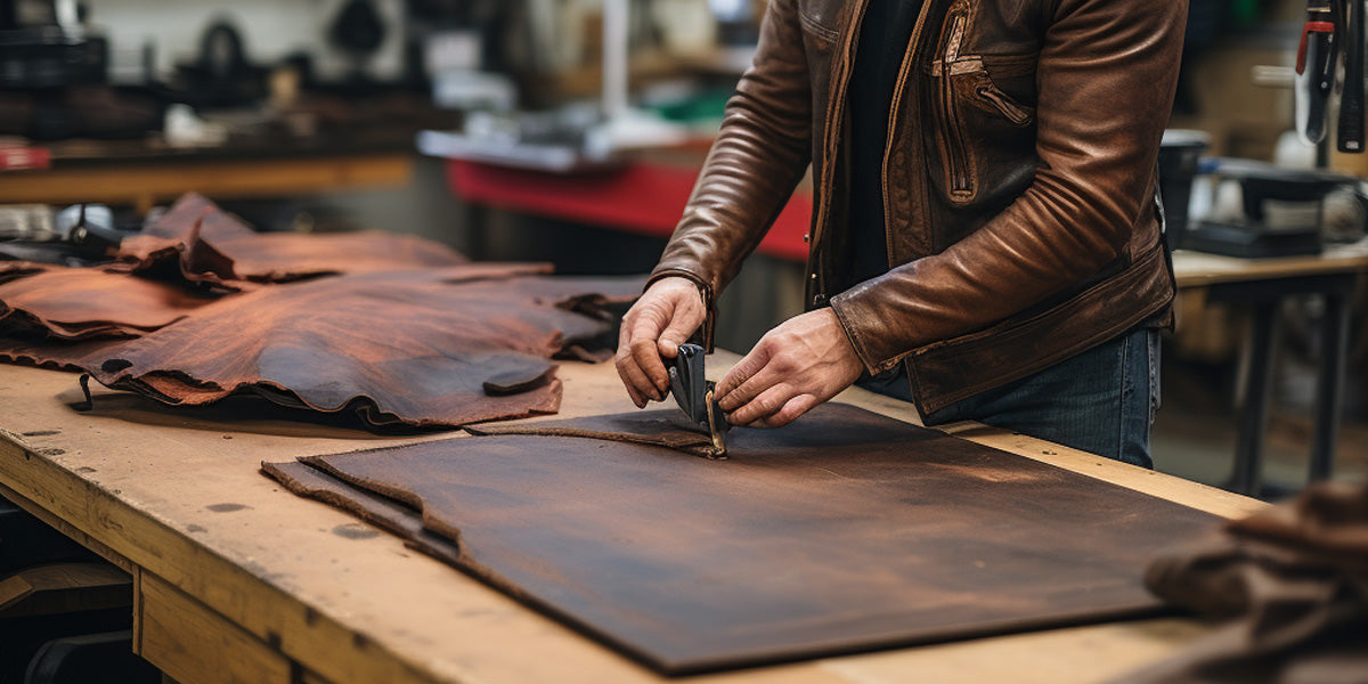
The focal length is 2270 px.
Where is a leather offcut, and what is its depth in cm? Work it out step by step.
Location: (773, 534)
Opposite edges: (267, 465), (1197, 534)
Span in the image = sqrt((1197 - 267)**2 + (534 - 465)**2) = 933 px
Physical span ~ 96.9 cm
Depth = focal length * physical span / span in the image = 2270 * 96.9 / 933 = 235.8 cm
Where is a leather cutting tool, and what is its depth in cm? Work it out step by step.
Location: (698, 396)
Opposite edges: (680, 344), (724, 457)
Span in the image = sqrt((724 - 680)**2 + (457 - 344)**2) = 121 px
Physical span ~ 14.5 cm
Depth = focal length * physical span / span in the image = 2270 * 14.5 / 121 = 272.0 cm
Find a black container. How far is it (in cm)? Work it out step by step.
Location: (1178, 178)
Opposite edges: (1170, 247), (1185, 130)
Span in the image = sqrt((1185 - 1170)**2 + (247 - 130)**2) = 118 px
Physical span ~ 21.8 cm
Depth = focal length * physical span / span in the image = 2270 * 21.8 / 118 = 419.4 cm
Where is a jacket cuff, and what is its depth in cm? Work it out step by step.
Location: (862, 334)
Opposite edges: (837, 294), (885, 369)
Span in the image = sqrt((885 - 837)**2 + (369 - 294)**2) = 89 px
Physical span ~ 10.7 cm
Depth = focal length * physical span / span in the image = 2270 * 10.7 / 89 = 272.9 cm
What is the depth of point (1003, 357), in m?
2.837
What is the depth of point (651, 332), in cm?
282.0
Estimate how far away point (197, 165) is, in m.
5.985
